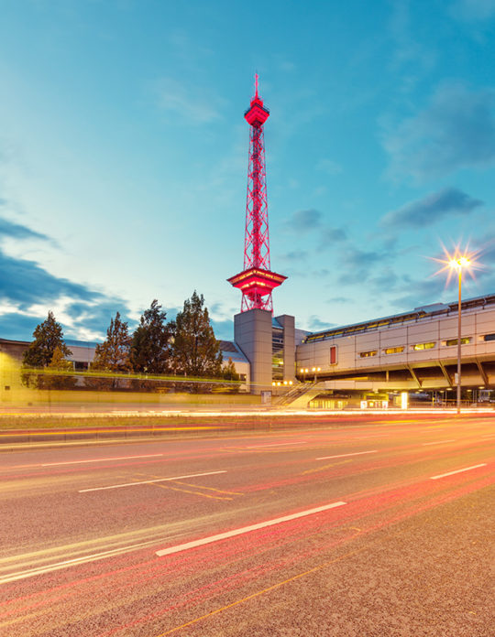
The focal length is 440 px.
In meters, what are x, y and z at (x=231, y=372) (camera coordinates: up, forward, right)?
(-6.83, 54.75, -2.01)

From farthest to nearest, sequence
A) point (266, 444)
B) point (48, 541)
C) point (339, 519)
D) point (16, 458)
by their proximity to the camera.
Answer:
point (266, 444), point (16, 458), point (339, 519), point (48, 541)

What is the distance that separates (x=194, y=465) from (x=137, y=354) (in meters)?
41.7

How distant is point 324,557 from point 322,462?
6878mm

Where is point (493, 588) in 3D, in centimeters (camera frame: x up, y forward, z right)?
(-251, 407, 229)

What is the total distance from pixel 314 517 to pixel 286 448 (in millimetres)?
8732

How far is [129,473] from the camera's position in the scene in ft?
31.8

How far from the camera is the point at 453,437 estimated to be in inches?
807

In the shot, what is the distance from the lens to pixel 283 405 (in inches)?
2466

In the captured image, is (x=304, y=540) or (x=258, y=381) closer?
(x=304, y=540)

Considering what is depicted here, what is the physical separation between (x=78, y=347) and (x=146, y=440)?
2012 inches

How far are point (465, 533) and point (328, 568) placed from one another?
97.8 inches

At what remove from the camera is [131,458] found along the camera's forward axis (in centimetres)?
1237

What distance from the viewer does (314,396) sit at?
7012 centimetres

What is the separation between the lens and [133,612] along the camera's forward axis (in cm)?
352

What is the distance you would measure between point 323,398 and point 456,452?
59.0m

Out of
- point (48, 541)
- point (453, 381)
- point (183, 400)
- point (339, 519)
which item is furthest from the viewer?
point (453, 381)

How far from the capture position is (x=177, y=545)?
16.4 feet

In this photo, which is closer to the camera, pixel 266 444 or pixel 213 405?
pixel 266 444

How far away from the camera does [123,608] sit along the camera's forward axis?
3.59 meters

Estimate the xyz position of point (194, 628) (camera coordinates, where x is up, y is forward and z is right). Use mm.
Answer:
(-2322, 3270, -394)

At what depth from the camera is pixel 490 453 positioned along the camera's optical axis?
14031mm

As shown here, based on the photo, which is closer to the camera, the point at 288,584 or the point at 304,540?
the point at 288,584
